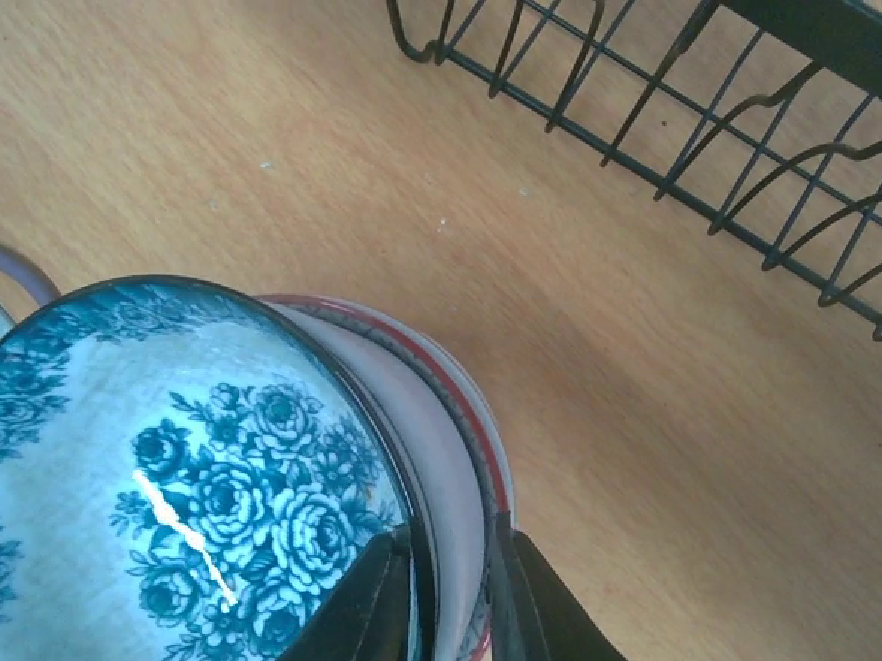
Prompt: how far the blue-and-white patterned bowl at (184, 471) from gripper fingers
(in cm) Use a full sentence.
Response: The gap between the jaw tips and the blue-and-white patterned bowl at (184, 471) is about 8.8 cm.

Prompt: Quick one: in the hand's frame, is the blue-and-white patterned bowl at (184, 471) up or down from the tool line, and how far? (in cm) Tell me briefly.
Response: The gripper should go 2.1 cm down.

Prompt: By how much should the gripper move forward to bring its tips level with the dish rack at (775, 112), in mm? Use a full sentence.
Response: The axial distance from the jaws to the dish rack at (775, 112) is 211 mm.

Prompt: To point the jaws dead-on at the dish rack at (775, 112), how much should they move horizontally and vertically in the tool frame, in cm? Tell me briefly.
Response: Move 14.5 cm to the right and 5.6 cm up.

